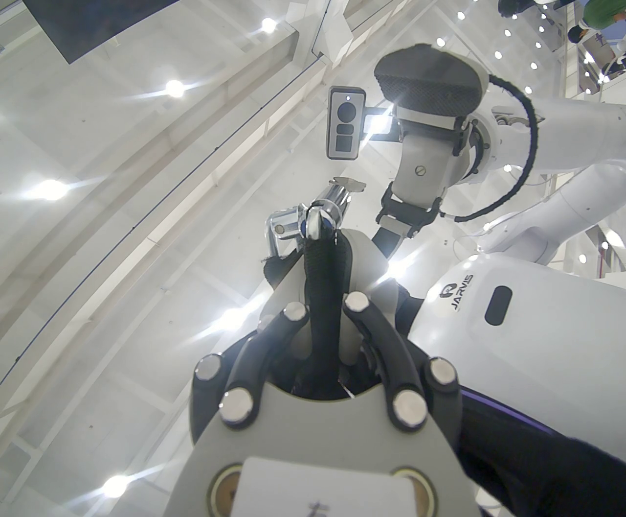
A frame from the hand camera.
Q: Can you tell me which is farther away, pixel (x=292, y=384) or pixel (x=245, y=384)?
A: Pixel (x=292, y=384) is deeper.
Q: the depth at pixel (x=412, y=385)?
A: 0.06m or so.
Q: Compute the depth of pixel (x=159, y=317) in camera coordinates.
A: Pixel (x=159, y=317) sits about 3.11m away.
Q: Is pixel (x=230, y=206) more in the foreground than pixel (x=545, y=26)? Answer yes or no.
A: Yes.
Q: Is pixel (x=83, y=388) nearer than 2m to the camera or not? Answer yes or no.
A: No.
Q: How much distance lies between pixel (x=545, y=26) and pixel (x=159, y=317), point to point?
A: Looks like 10.49m.
